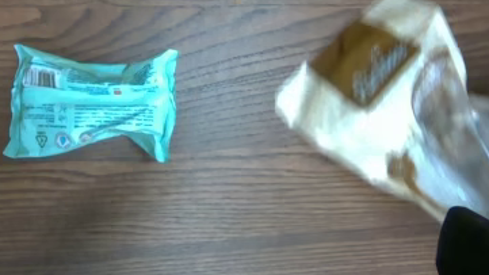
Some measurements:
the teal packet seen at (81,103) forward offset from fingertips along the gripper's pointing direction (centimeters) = 20.7
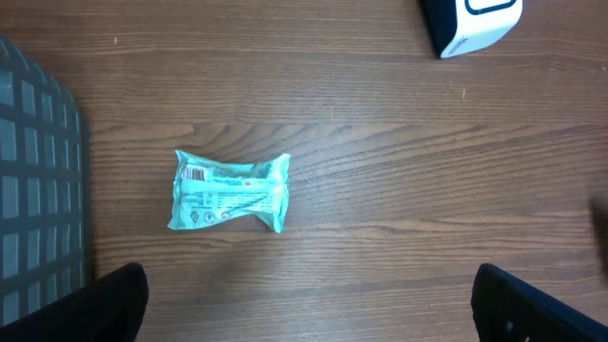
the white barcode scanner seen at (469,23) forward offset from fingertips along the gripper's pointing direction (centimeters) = 31.6
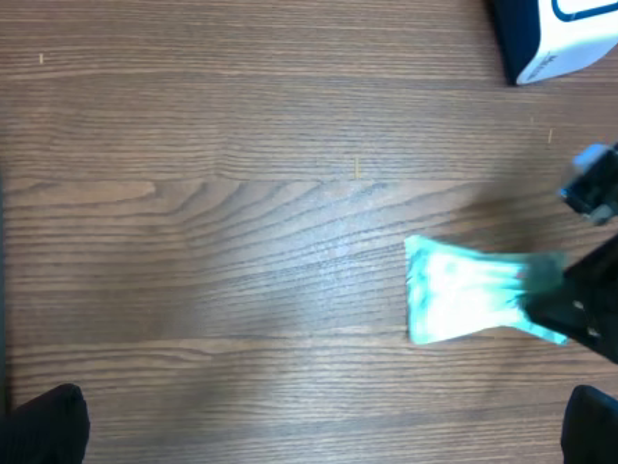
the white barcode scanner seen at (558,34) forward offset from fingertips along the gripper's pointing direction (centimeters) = 31.6
